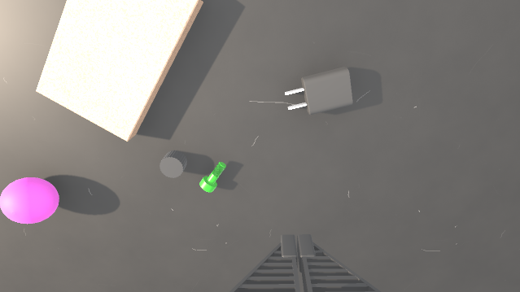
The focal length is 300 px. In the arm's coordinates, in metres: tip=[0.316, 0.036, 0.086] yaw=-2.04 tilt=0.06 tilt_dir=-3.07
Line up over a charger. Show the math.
Charger: at (325, 91)
Spot straight below the gripper: (277, 133)
Error right in the picture ≈ 0.039 m
Error up in the picture ≈ 0.041 m
Picture right, in the arm's axes = (cos(yaw), sin(yaw)) = (cos(-2.04), sin(-2.04)) = (-0.452, -0.892)
Picture up, in the arm's axes = (-sin(yaw), cos(yaw)) = (0.892, -0.452)
Move = error right × picture right + error up × picture up = 0.039 × (-0.452, -0.892) + 0.041 × (0.892, -0.452) = (0.019, -0.053) m
Target = tip + move = (0.316, 0.036) + (0.019, -0.053) = (0.335, -0.017) m
Distance to move = √(0.019² + (-0.053)²) = 0.056 m
Lined up before the move (within 0.02 m)? 0.056 ≥ 0.02, so no
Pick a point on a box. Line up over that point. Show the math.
Box: at (116, 48)
Spot straight below the gripper: (277, 133)
Error right in the picture ≈ -0.121 m
Error up in the picture ≈ 0.078 m
Picture right, in the arm's axes = (cos(yaw), sin(yaw)) = (cos(-2.04), sin(-2.04)) = (-0.452, -0.892)
Picture up, in the arm's axes = (-sin(yaw), cos(yaw)) = (0.892, -0.452)
Move = error right × picture right + error up × picture up = -0.121 × (-0.452, -0.892) + 0.078 × (0.892, -0.452) = (0.124, 0.073) m
Target = tip + move = (0.316, 0.036) + (0.124, 0.073) = (0.440, 0.109) m
Distance to move = √(0.124² + 0.073²) = 0.144 m
Lined up before the move (within 0.02 m)? 0.144 ≥ 0.02, so no
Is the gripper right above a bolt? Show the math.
Bolt: at (211, 179)
Spot straight below the gripper: (277, 133)
Error right in the picture ≈ -0.063 m
Error up in the picture ≈ -0.039 m
Picture right, in the arm's axes = (cos(yaw), sin(yaw)) = (cos(-2.04), sin(-2.04)) = (-0.452, -0.892)
Picture up, in the arm's axes = (-sin(yaw), cos(yaw)) = (0.892, -0.452)
Move = error right × picture right + error up × picture up = -0.063 × (-0.452, -0.892) + (-0.039) × (0.892, -0.452) = (-0.006, 0.074) m
Target = tip + move = (0.316, 0.036) + (-0.006, 0.074) = (0.310, 0.110) m
Distance to move = √((-0.006)² + 0.074²) = 0.074 m
Lined up (within 0.02 m)? 0.074 ≥ 0.02, so no
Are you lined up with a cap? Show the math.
Cap: at (173, 163)
Spot straight below the gripper: (277, 133)
Error right in the picture ≈ -0.095 m
Error up in the picture ≈ -0.020 m
Picture right, in the arm's axes = (cos(yaw), sin(yaw)) = (cos(-2.04), sin(-2.04)) = (-0.452, -0.892)
Picture up, in the arm's axes = (-sin(yaw), cos(yaw)) = (0.892, -0.452)
Move = error right × picture right + error up × picture up = -0.095 × (-0.452, -0.892) + (-0.020) × (0.892, -0.452) = (0.025, 0.094) m
Target = tip + move = (0.316, 0.036) + (0.025, 0.094) = (0.341, 0.130) m
Distance to move = √(0.025² + 0.094²) = 0.097 m
Lined up (within 0.02 m)? 0.097 ≥ 0.02, so no
